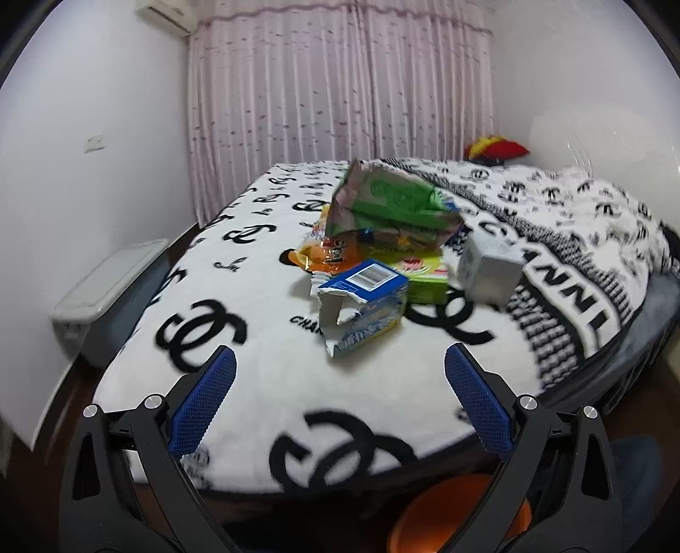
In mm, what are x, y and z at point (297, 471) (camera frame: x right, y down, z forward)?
(-36, 158, 167)

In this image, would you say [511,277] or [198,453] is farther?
[511,277]

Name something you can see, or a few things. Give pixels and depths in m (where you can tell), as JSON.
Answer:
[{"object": "white plastic box", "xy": [106, 288]}, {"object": "green box", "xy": [425, 276], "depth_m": 0.272}, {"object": "orange bin", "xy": [459, 514]}, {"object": "orange wrapper", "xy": [319, 258], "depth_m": 0.287}, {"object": "grey cube box", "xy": [489, 270], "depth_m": 0.256}]

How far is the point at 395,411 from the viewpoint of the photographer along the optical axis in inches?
7.66

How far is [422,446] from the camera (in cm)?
17.8

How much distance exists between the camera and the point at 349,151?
2.153m

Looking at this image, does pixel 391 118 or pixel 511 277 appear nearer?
pixel 511 277

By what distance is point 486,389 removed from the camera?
75mm

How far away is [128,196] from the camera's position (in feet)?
3.949

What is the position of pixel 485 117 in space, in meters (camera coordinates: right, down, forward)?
(1.489, -1.649, 2.049)

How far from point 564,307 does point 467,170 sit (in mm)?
1092

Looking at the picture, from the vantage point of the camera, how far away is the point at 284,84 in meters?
1.818

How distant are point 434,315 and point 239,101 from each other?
2.471 m

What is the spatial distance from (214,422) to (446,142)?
269.9 cm

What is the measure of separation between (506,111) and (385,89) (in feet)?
4.183

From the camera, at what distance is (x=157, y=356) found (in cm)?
21.9

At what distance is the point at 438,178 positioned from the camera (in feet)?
3.238
